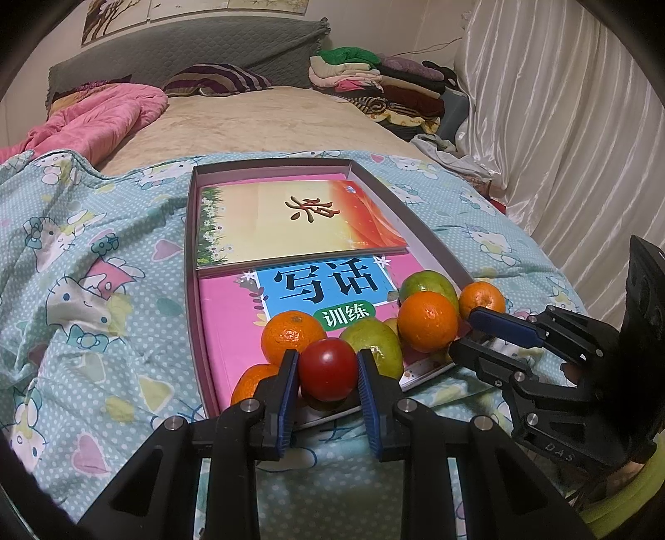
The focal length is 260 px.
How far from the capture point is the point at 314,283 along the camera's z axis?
0.682 feet

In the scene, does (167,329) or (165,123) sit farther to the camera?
(165,123)

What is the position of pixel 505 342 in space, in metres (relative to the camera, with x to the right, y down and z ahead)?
(0.158, 0.047, 0.188)

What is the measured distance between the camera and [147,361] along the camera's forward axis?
13.3 centimetres

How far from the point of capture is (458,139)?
136.4cm

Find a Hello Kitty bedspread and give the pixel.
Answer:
[83, 291]

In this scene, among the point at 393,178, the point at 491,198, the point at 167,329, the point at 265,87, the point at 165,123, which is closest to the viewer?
the point at 167,329

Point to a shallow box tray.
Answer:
(189,233)

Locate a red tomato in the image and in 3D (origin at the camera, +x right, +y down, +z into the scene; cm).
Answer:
(328, 369), at (-0.1, 3.3, 10.5)

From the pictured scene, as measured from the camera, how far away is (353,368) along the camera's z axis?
0.110 m

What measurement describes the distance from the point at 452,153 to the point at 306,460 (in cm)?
158.2

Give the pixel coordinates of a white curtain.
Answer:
(561, 125)

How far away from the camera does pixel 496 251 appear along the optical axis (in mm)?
303

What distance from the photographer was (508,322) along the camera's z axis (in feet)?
0.467

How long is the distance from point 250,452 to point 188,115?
3.017 ft

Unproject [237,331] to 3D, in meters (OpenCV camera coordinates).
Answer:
(-0.064, 0.028, 0.166)

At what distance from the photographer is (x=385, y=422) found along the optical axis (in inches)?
2.86

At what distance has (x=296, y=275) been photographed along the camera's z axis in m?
0.210

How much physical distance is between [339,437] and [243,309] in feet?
0.361

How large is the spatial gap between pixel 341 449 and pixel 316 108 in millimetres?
1032

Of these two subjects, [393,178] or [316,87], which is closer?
[393,178]
